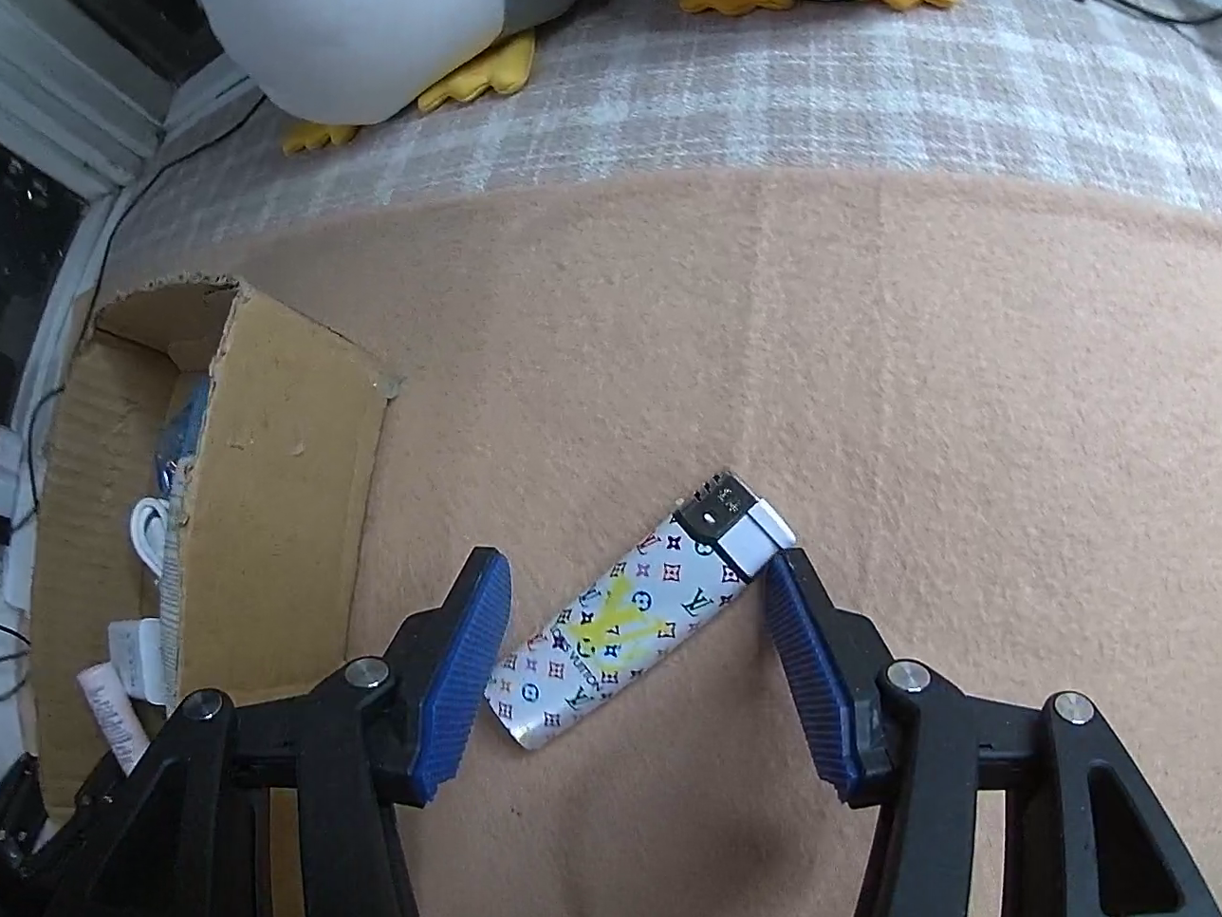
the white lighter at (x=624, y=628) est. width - 2.3cm.
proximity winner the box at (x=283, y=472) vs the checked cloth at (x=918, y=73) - The box.
